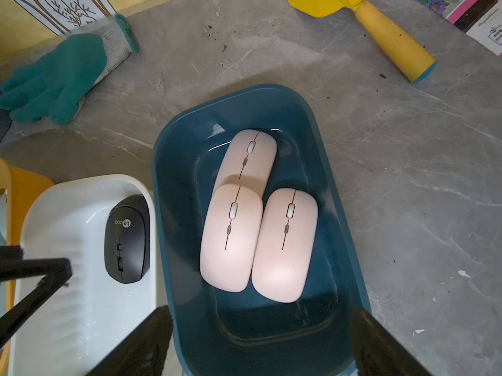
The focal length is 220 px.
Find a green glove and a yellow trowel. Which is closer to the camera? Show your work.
Green glove: at (62, 77), depth ≈ 31.8 cm
Yellow trowel: at (389, 36), depth ≈ 23.7 cm
Compare the depths: 23.7 < 31.8
Answer: yellow trowel
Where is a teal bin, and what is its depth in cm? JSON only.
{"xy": [308, 110], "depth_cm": 19.6}
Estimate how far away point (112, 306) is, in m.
0.272
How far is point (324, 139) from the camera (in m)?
0.258
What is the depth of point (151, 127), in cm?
30.4
